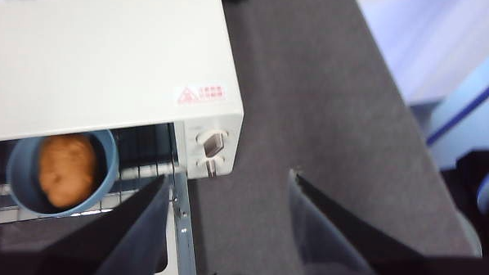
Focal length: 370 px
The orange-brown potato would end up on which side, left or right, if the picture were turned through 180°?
right
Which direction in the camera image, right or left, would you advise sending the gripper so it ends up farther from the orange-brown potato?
right
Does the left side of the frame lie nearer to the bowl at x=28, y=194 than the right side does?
yes
